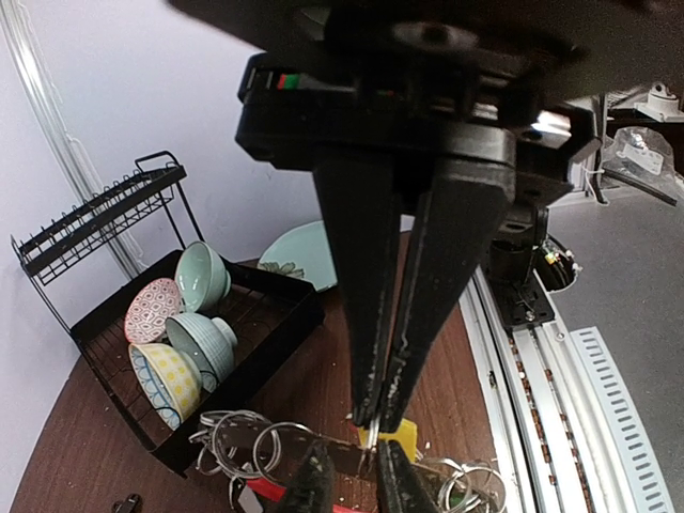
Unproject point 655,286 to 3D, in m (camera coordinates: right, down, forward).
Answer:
(0.430, 0.028, 0.385)

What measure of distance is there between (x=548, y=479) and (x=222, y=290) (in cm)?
50.1

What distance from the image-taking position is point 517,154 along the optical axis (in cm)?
9.3

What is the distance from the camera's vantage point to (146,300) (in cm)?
51.3

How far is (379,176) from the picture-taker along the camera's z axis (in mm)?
80

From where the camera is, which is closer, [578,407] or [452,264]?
[452,264]

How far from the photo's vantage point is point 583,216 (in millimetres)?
539

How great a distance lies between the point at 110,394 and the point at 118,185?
0.376m

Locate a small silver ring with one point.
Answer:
[371,432]

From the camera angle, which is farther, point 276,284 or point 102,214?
point 276,284

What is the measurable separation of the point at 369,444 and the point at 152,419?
45.6 centimetres

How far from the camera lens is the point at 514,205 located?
11.7cm

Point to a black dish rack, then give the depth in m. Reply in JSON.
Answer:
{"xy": [267, 310], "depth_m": 0.533}

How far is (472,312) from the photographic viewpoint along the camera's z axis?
45.3cm

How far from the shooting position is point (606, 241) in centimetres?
47.9

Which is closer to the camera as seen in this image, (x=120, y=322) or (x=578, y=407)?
(x=578, y=407)

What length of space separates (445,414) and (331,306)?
235mm

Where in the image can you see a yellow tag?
(406, 438)

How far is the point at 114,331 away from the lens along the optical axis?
563 millimetres

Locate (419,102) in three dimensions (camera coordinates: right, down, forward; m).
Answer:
(0.016, -0.039, 0.077)
